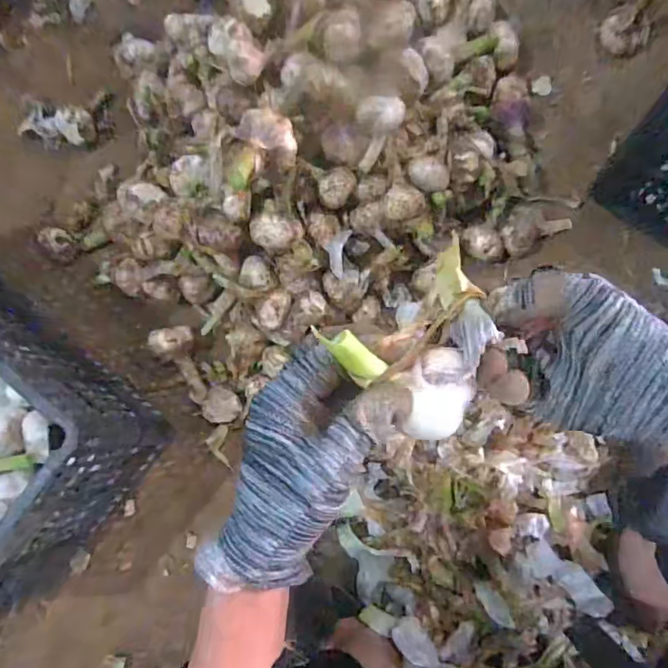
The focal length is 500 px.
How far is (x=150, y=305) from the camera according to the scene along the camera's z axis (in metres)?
0.713

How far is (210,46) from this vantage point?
61.0 cm

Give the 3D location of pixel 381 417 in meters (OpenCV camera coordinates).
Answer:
(0.024, 0.043, 0.248)

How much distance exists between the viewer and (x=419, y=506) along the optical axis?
586 millimetres

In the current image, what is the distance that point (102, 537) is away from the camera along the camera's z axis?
2.150 ft

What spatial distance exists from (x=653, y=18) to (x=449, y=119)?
0.322m

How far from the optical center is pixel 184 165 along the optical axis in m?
0.613

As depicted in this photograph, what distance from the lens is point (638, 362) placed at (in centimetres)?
24.0

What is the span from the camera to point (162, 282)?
2.180 ft

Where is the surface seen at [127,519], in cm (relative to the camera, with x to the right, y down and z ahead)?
(-27.7, 25.2, 66.1)

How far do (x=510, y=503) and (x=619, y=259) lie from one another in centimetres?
35.6

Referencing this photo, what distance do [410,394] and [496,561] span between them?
14.66 inches

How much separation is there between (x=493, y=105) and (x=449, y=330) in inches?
19.59

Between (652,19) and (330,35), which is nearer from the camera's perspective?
(330,35)

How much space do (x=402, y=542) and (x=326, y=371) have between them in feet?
1.384

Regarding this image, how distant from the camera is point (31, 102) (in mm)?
745

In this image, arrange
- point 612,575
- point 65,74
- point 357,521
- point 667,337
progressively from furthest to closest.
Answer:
point 65,74 → point 357,521 → point 612,575 → point 667,337

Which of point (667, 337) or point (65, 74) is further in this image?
point (65, 74)

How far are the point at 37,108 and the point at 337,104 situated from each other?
48.3 cm

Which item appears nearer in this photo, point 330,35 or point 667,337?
point 667,337

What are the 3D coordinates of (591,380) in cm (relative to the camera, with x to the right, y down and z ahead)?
(13.2, 2.4, 25.3)

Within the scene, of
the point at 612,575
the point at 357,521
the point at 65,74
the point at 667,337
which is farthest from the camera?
the point at 65,74

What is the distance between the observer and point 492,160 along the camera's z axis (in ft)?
1.994
